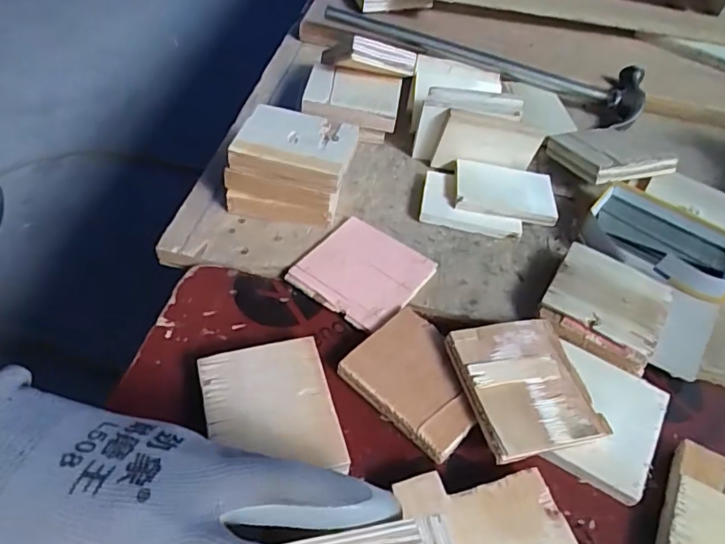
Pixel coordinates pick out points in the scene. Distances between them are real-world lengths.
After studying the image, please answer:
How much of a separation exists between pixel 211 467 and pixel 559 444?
8.51 inches

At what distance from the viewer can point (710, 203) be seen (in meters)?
0.508

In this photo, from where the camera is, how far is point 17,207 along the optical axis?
1.212 meters

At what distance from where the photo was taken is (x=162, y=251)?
438 mm

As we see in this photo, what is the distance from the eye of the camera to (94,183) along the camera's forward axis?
1.298 meters

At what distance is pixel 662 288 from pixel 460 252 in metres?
0.161

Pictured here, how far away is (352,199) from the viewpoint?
1.636 ft

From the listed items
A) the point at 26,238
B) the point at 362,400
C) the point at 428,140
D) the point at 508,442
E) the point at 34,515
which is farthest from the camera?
the point at 26,238

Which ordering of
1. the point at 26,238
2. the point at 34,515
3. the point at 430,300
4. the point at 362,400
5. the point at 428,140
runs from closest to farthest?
the point at 34,515, the point at 362,400, the point at 430,300, the point at 428,140, the point at 26,238

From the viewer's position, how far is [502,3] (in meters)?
0.667

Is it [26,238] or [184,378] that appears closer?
[184,378]

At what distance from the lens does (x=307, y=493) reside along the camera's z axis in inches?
8.90

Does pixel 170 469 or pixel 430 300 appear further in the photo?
pixel 430 300

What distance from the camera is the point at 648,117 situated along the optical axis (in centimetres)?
60.4

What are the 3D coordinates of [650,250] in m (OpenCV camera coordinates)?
(0.253, -0.019, 0.481)

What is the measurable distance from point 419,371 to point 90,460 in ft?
0.724

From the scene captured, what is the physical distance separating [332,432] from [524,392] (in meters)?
0.126

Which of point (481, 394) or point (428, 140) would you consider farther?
point (428, 140)

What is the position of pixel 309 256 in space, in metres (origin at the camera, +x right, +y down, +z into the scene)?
(-0.042, -0.013, 0.441)

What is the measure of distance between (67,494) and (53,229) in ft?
4.051

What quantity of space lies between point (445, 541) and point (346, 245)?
26.8cm

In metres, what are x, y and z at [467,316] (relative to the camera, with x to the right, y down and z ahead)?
(0.082, 0.034, 0.425)

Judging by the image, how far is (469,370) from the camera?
1.170ft
